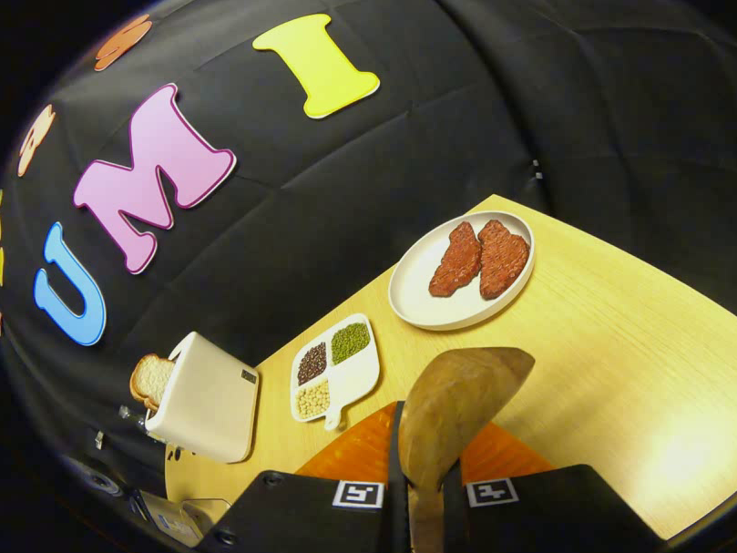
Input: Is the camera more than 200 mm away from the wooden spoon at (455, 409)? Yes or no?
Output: no
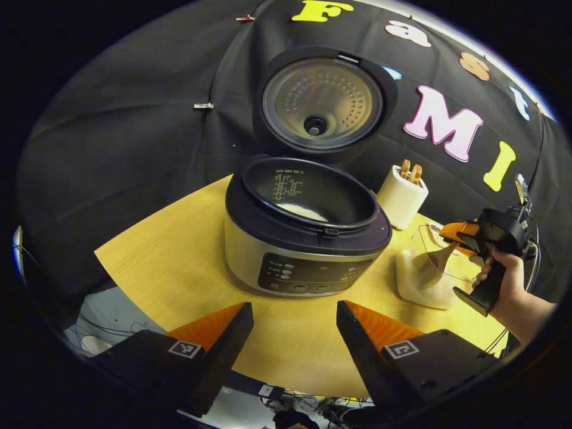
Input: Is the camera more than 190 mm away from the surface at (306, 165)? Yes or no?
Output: yes
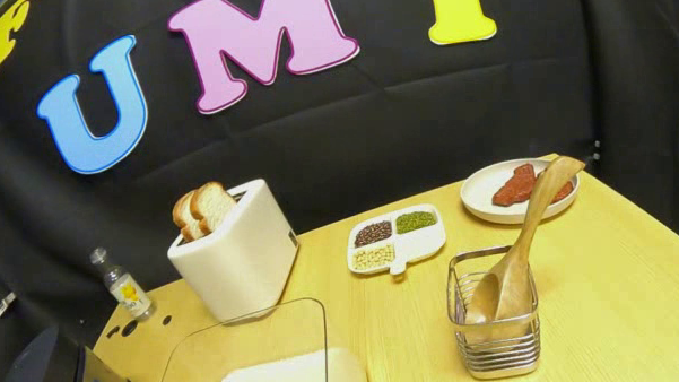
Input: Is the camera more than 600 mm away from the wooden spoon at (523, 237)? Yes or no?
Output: no
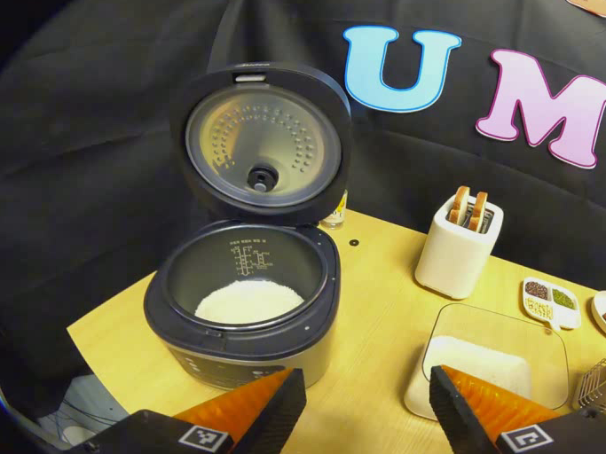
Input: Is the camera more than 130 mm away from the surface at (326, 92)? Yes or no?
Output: yes
